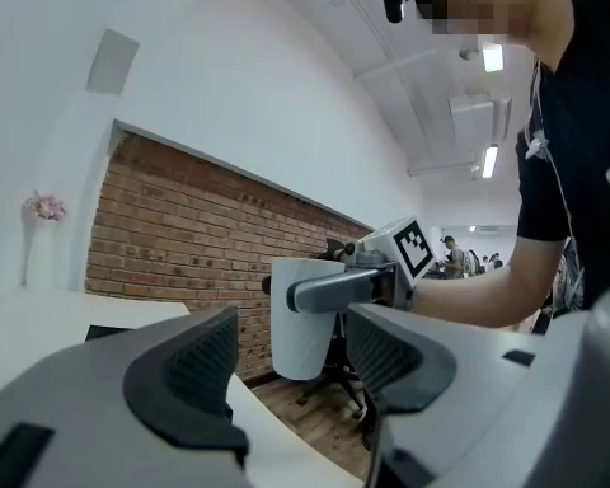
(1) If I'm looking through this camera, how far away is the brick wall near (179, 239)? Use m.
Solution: The depth is 0.79m.
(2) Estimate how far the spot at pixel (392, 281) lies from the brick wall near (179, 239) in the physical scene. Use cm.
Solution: Just about 91cm.
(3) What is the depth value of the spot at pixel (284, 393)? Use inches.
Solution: About 47in from the camera.
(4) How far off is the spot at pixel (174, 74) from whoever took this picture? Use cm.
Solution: Around 52cm.
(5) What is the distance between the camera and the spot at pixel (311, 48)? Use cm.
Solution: It's 109cm away.
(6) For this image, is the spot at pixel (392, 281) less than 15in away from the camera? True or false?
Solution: True
